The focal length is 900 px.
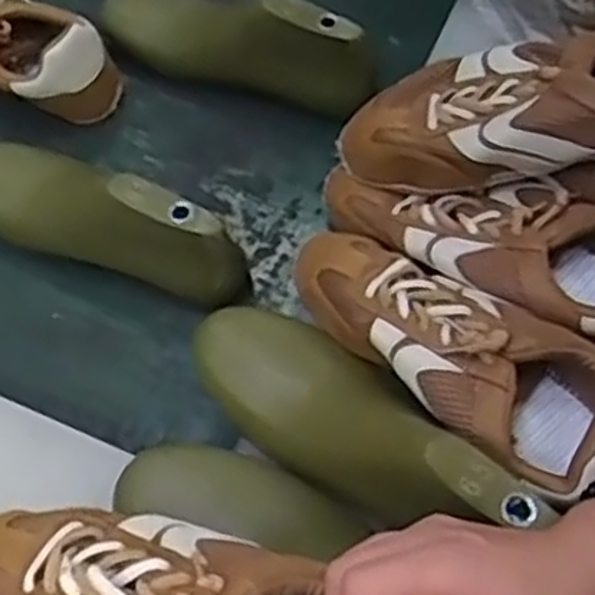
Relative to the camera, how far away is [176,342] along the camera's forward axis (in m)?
0.616

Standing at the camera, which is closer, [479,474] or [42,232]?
[479,474]

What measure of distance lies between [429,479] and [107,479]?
19.3 centimetres

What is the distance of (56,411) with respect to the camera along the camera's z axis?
0.599 meters

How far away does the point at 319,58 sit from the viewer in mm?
660

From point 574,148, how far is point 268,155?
9.89 inches

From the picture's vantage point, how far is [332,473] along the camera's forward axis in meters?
0.484

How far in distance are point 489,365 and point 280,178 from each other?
0.268 meters

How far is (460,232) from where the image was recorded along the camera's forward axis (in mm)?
539

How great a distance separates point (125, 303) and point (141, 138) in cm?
15.0

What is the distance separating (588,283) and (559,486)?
16.3 centimetres

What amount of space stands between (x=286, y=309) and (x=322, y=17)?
21.2cm

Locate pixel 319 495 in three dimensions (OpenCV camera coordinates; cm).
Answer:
(1.2, 10.5, 48.7)

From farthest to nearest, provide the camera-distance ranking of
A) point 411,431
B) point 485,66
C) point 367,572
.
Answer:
point 485,66
point 411,431
point 367,572

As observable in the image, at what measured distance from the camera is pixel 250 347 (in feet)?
1.743

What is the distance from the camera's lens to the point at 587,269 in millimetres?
572

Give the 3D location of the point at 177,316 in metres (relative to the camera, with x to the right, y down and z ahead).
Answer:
(-0.083, 0.013, 0.626)

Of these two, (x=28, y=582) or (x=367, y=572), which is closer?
(x=367, y=572)

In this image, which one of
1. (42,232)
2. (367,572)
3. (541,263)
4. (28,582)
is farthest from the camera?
(42,232)

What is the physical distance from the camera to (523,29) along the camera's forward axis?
0.647m

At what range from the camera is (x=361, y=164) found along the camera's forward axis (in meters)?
0.571

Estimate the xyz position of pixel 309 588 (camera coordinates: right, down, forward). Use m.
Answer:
(0.005, 0.122, 0.389)

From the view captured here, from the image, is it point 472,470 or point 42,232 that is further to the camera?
point 42,232
